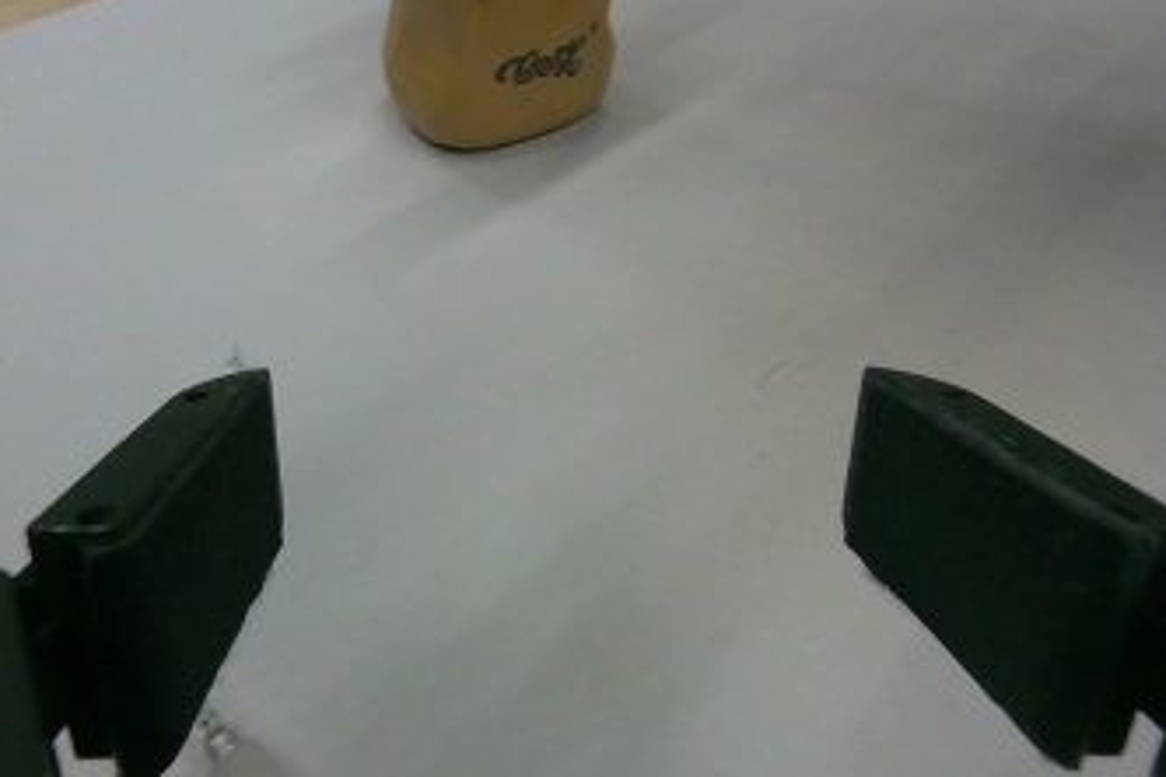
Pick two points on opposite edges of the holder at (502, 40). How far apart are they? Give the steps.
Physical size ≈ 7.7 cm
Edge pixels: (386, 43), (611, 43)
Apparent size = 611 − 386 = 225 px
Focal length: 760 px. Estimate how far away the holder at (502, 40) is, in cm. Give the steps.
Distance = focal length × physical size ÷ apparent size = 760 × 7.7 ÷ 225 = 26.0 cm
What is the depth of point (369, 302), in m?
0.228
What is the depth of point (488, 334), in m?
0.220
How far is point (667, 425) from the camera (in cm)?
19.9
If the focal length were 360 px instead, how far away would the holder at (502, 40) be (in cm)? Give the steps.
Distance = focal length × physical size ÷ apparent size = 360 × 7.7 ÷ 225 = 12.3 cm
